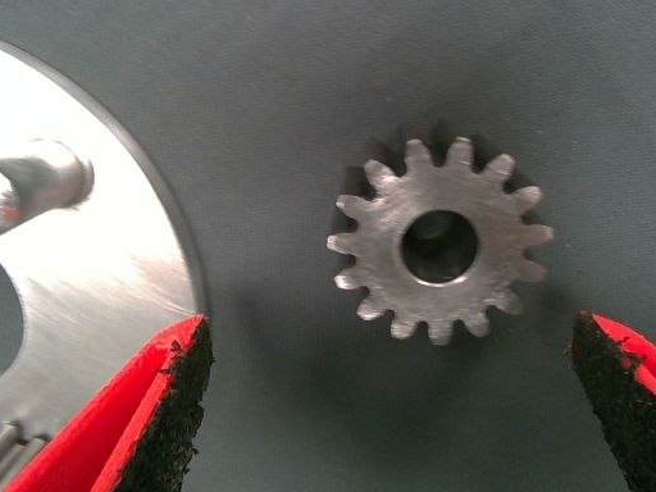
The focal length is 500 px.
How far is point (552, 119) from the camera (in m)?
0.111
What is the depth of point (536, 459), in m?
0.138
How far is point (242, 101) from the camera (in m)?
0.112
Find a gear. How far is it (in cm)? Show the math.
Position in the image: (469, 197)
Opposite edges: (423, 320), (460, 138)
Span in pixels = √((460 - 423)² + (320 - 138)²) = 186 px
Actual span ≈ 3.7 cm
Depth = focal length × actual span / span in pixels = 500 × 3.7 / 186 = 9.9 cm
